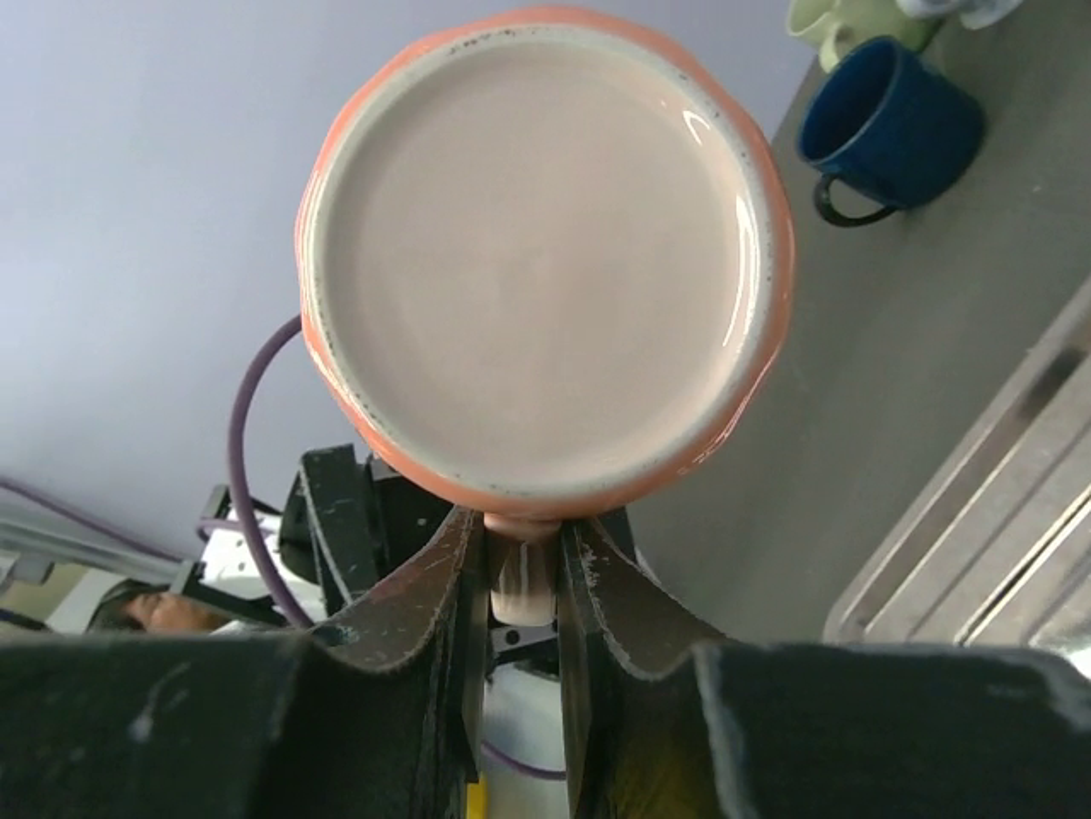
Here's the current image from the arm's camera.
Suppose the robot picks up the blue mug at pixel column 892, row 128, then the salmon-pink mug at pixel column 542, row 229. Which way does its hand move between the picks, right or left?
=> Left
Placing a thin print of this photo face down on a lightbox and looking down through the paper, which side would the blue mug at pixel column 892, row 128 appear on: right or left?
=> Left
If the true camera distance of the blue mug at pixel column 892, row 128 were mistakenly recorded as the distance of the salmon-pink mug at pixel column 542, row 229, would the recorded value for the salmon-pink mug at pixel column 542, row 229 be too high or too low?
=> Too high
